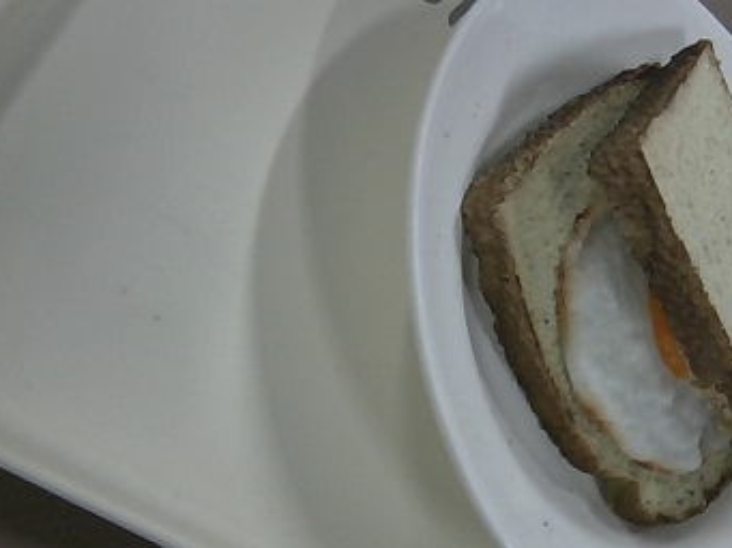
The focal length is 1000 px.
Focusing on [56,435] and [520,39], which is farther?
[520,39]

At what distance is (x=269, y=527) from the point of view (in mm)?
242

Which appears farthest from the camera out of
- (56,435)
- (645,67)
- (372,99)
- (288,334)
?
(645,67)

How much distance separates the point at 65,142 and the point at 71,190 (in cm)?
1.1

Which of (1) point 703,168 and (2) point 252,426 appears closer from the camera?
(2) point 252,426

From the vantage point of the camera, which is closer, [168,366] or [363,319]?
[168,366]

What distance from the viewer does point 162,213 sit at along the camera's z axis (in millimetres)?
242

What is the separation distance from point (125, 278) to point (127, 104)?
0.042 meters

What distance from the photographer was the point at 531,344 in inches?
11.06

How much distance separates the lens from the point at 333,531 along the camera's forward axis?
25.3 cm

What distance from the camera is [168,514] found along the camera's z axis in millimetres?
225

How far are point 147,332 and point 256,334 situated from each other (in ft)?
0.095

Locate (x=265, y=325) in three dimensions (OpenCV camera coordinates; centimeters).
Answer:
(-2.5, 1.3, 25.4)

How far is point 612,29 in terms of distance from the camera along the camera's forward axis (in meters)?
0.328

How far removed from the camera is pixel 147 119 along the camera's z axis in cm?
24.5

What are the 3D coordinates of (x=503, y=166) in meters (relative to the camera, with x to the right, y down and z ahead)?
(0.040, -0.031, 0.286)

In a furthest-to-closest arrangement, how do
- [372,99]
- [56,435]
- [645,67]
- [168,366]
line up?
[645,67] → [372,99] → [168,366] → [56,435]

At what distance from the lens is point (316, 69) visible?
0.922 ft

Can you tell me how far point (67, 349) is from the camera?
8.73 inches

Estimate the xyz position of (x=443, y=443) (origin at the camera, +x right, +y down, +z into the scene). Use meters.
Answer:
(0.022, 0.048, 0.281)

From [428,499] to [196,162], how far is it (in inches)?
4.31

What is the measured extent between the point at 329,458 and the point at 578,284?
0.092 metres

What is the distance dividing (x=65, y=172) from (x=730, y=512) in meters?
0.239
